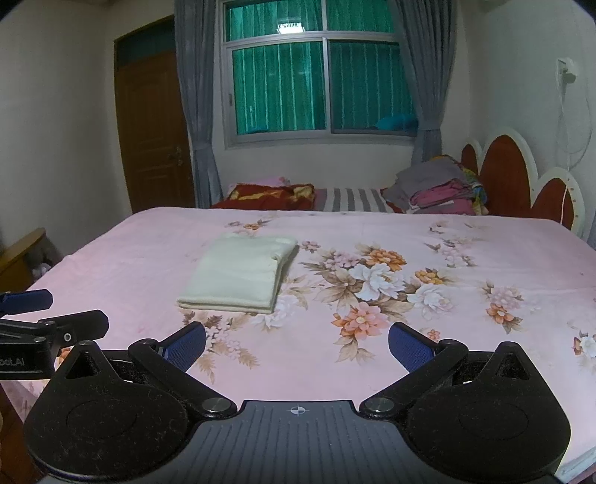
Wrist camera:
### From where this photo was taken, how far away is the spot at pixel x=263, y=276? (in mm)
~530 mm

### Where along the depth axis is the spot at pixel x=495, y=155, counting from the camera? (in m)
~1.322 m

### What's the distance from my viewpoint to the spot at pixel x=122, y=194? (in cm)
~235.4 cm

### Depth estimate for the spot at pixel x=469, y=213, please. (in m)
~1.394 m

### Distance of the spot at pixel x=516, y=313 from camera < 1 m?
Yes

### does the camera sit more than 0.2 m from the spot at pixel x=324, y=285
Yes

